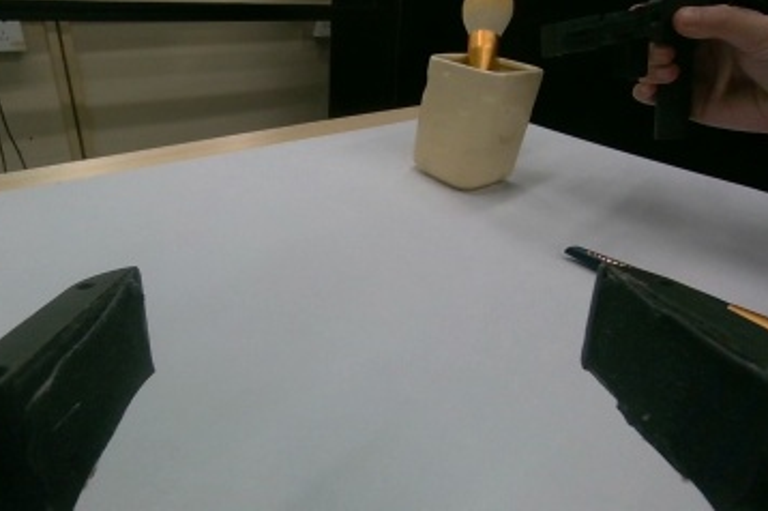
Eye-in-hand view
Measure the width of the cup at [479, 101] from the image. Tell me briefly.
Around 9.6 centimeters across.
How far do you reckon the gold ferrule at [481, 39] is from the cup at [479, 101]? Tell me briefly.
Roughly 8.6 centimeters.
What's the depth to the cup at [479, 101]? Answer in a sentence.
The cup at [479, 101] sits about 39.2 centimeters away.
